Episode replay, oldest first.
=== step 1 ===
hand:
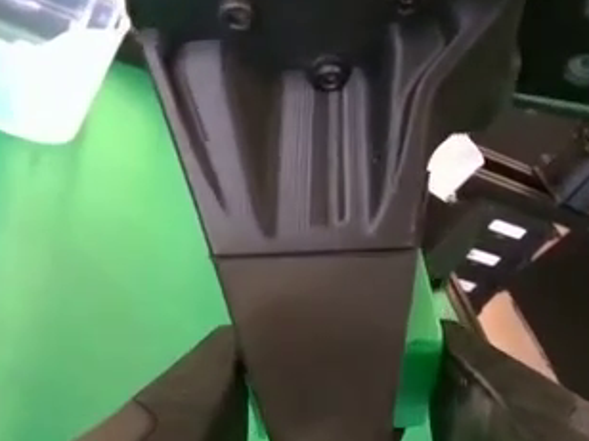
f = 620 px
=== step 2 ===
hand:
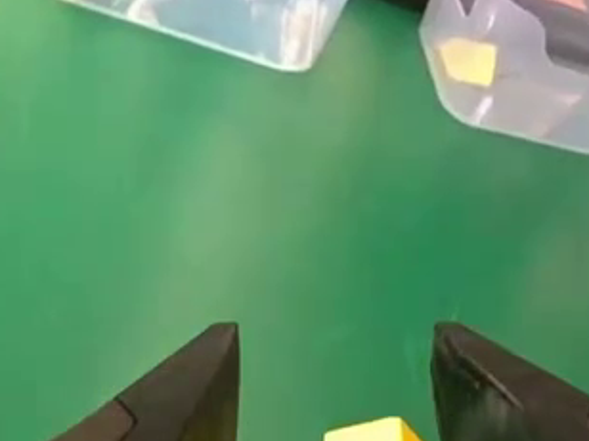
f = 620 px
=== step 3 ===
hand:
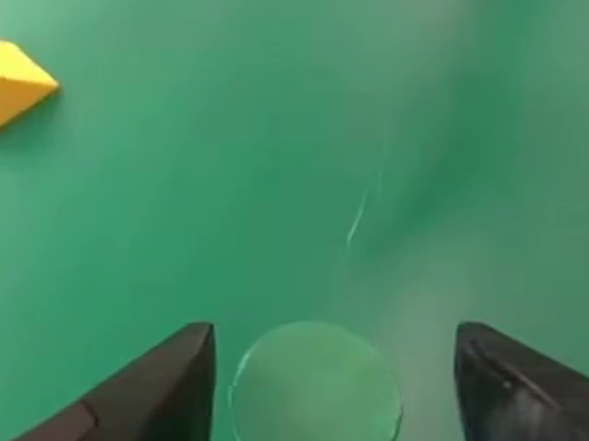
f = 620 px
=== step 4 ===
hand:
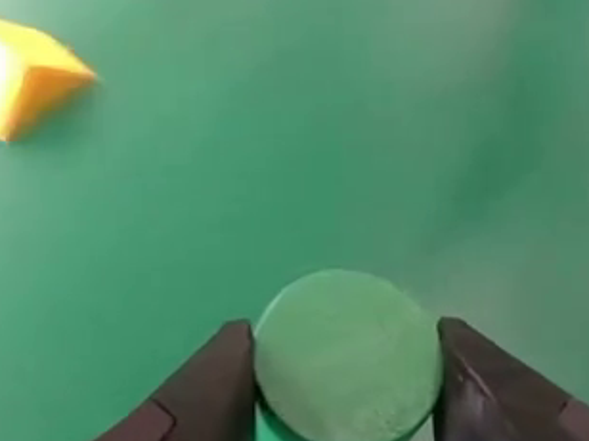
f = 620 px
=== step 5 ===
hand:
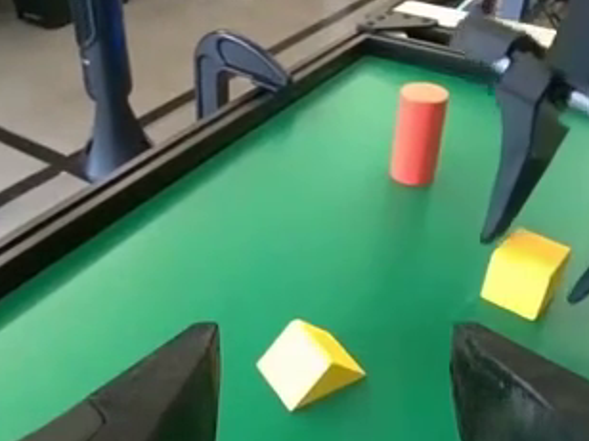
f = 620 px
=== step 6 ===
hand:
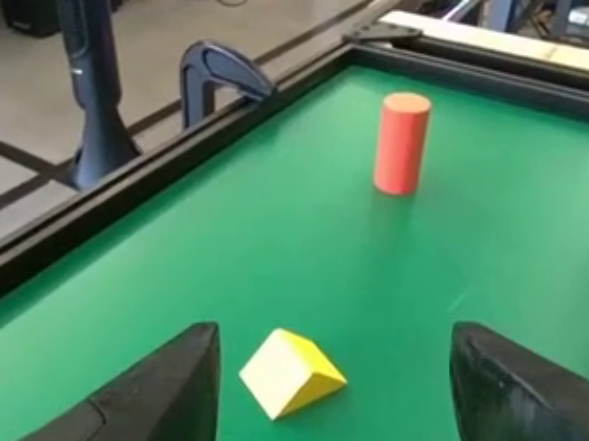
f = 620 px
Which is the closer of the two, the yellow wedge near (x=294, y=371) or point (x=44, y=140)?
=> The yellow wedge near (x=294, y=371)
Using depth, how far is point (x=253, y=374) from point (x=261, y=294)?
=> 6 cm
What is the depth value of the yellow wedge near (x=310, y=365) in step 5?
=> 26 cm
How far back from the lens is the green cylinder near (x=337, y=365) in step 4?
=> 9 cm
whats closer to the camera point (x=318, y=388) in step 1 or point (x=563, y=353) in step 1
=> Point (x=318, y=388) in step 1
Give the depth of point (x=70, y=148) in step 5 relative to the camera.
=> 216 cm
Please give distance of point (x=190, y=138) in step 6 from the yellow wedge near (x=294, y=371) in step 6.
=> 23 cm
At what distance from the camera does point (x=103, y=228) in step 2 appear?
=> 26 cm
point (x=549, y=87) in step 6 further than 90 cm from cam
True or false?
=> False
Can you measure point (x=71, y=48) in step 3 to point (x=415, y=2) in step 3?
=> 13 cm
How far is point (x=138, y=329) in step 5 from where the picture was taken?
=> 30 cm
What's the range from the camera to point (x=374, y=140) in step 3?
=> 21 cm
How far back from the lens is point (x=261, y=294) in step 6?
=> 33 cm
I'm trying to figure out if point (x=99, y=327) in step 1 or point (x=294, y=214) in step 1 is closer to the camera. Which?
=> Point (x=294, y=214) in step 1
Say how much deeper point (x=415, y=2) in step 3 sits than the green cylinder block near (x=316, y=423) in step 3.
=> 14 cm
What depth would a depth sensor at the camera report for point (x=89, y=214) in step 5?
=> 36 cm
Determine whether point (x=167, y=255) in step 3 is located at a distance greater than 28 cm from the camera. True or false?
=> False
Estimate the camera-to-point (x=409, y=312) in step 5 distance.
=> 32 cm
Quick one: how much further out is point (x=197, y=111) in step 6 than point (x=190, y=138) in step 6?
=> 10 cm
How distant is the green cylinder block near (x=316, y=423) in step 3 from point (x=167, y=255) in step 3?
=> 10 cm
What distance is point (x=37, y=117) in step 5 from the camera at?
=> 234 cm
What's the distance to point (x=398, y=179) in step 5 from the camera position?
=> 41 cm
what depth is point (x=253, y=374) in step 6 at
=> 28 cm
